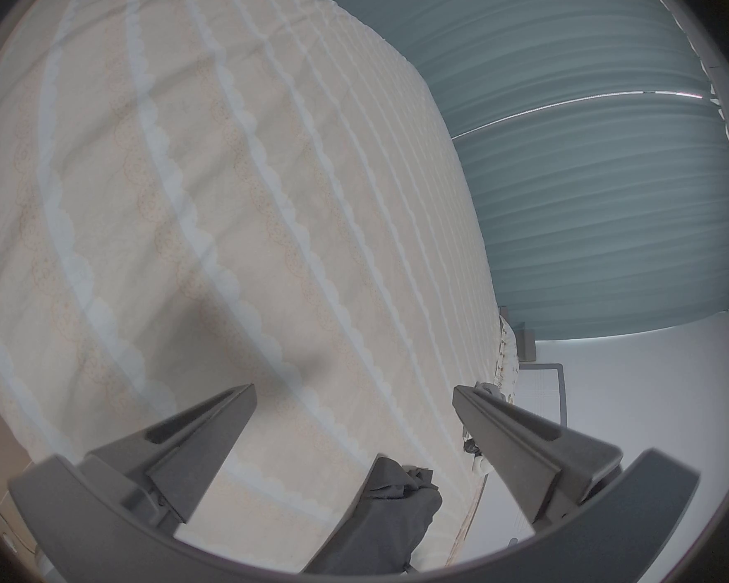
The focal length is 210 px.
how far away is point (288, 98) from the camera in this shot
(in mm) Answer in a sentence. From the lens, point (288, 98) is about 170 mm away.
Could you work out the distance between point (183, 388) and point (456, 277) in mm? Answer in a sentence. From point (183, 388) to point (456, 277) it is 578 mm.
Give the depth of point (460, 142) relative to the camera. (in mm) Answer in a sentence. The photo places point (460, 142) at a depth of 1168 mm.
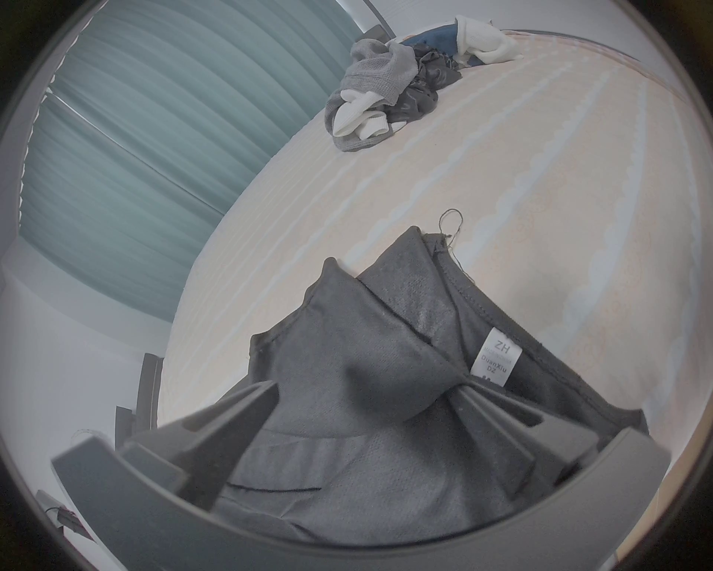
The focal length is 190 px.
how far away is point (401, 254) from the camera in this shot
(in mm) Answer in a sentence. From the lens, point (401, 254) is about 134 mm away.
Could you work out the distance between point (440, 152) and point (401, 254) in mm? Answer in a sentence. From point (440, 152) to point (401, 254) it is 135 mm.
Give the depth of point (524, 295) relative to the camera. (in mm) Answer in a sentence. The photo places point (524, 295) at a depth of 88 mm.
